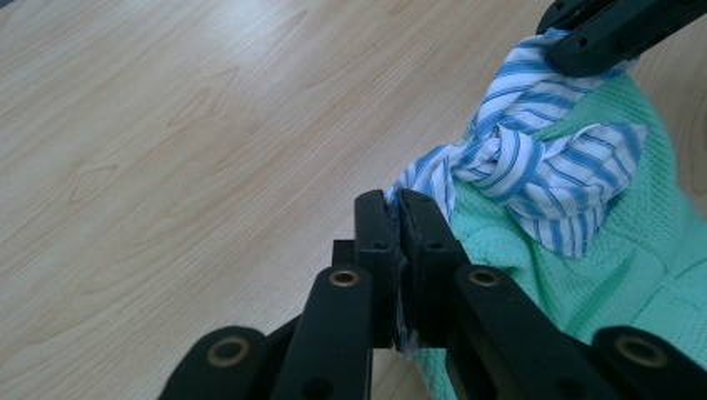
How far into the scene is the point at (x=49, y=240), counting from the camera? 19.3 centimeters.
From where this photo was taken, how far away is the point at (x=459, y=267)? 7.2 centimeters.
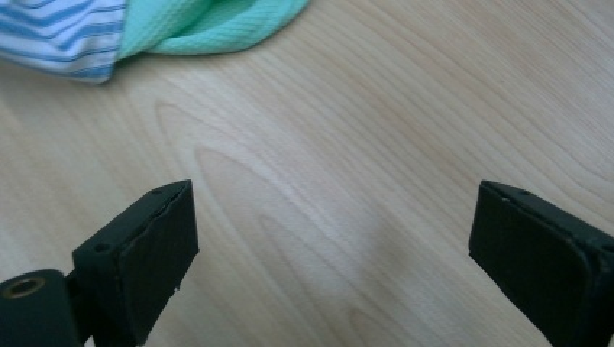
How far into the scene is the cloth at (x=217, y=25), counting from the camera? 14.3 centimeters.
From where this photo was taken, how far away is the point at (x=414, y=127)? 14.7 centimeters.
